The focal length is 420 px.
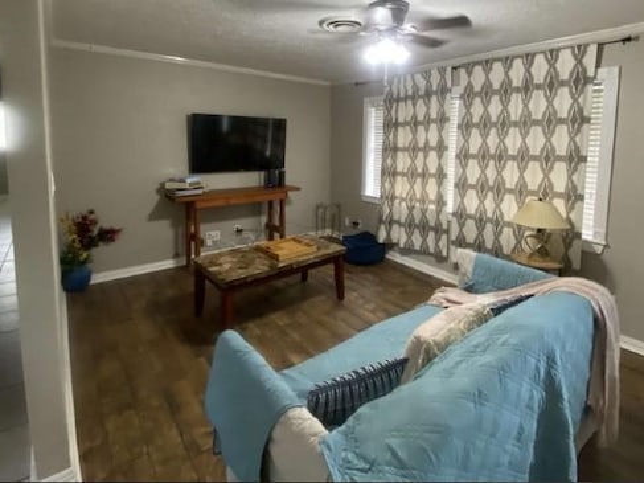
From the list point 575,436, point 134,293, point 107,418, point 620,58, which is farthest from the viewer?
point 134,293

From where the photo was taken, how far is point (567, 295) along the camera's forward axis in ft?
5.07

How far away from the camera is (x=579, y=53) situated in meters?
2.61

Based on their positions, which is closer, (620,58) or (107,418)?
(107,418)

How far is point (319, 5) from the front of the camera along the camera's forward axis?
2.21 meters

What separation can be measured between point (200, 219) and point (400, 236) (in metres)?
2.04

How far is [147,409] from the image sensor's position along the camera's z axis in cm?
197

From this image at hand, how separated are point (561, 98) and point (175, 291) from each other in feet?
10.8

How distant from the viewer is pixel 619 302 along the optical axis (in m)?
2.63

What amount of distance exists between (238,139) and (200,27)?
163 centimetres

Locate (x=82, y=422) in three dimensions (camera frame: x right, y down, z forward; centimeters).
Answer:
(-103, 78, 187)

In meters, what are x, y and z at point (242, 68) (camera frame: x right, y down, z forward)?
(-0.78, -1.72, 4.18)

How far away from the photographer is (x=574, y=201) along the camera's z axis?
2.75 metres

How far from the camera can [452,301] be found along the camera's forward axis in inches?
86.0

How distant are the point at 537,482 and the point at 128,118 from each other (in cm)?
386

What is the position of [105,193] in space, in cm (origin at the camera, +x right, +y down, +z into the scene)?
(-187, -41, 374)

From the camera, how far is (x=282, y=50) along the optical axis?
3314 mm

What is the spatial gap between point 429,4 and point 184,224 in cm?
302

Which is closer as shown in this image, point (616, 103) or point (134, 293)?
point (616, 103)

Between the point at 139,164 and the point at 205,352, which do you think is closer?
the point at 205,352

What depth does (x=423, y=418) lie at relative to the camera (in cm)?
89

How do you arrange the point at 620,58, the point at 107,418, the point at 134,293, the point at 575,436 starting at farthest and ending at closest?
the point at 134,293 → the point at 620,58 → the point at 107,418 → the point at 575,436

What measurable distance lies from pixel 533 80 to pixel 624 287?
5.13 ft
